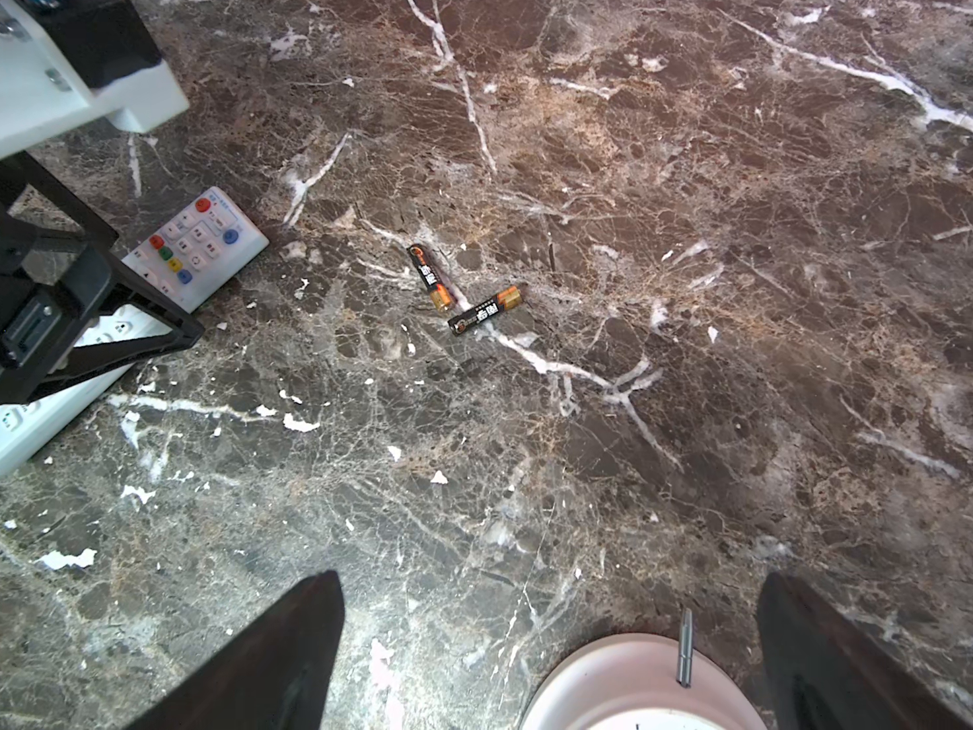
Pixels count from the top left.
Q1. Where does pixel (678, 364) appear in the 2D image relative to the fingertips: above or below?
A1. Above

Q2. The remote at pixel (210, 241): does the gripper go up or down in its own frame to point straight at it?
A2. up

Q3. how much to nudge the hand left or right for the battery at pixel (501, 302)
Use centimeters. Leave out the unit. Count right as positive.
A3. -2.3

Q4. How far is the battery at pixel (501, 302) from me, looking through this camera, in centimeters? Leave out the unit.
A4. 25.1

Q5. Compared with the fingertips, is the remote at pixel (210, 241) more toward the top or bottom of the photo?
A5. Top

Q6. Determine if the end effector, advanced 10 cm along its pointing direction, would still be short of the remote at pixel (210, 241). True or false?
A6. True

